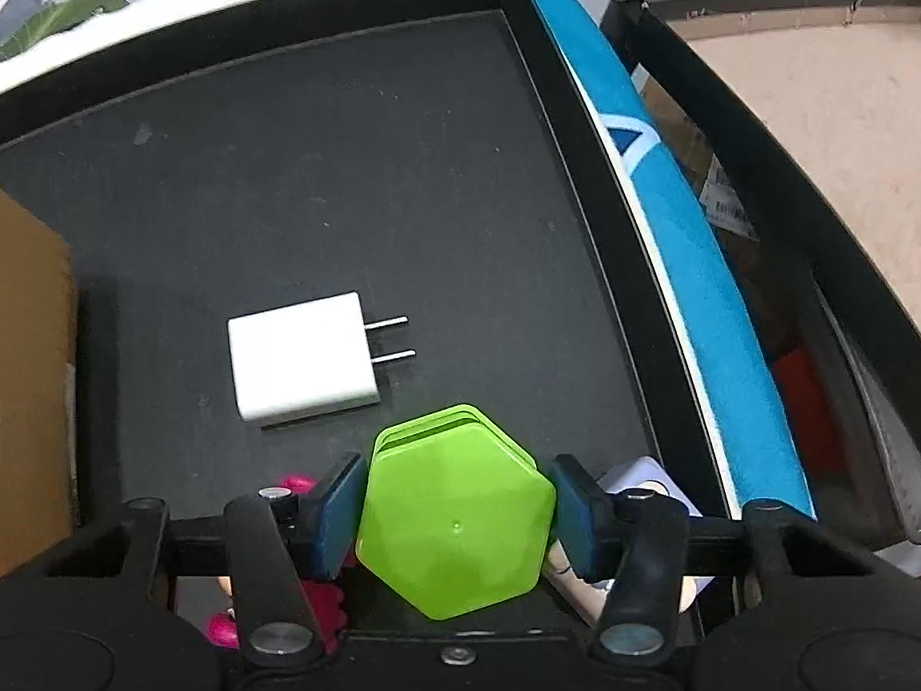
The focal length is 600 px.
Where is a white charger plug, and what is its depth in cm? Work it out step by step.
Position in the image: (301, 360)
Opposite edges: (309, 302), (333, 410)
Span in pixels = √((333 - 309)² + (410 - 302)²) = 111 px
Actual span ≈ 3.8 cm
Depth = focal length · actual span / span in pixels = 600 · 3.8 / 111 = 20.5 cm
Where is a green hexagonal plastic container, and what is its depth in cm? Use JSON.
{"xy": [456, 516], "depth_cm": 12.6}
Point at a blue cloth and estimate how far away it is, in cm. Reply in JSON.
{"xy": [758, 465], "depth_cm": 19.5}
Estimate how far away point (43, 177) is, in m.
0.24
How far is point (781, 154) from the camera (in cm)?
24.3
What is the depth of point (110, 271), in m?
0.23
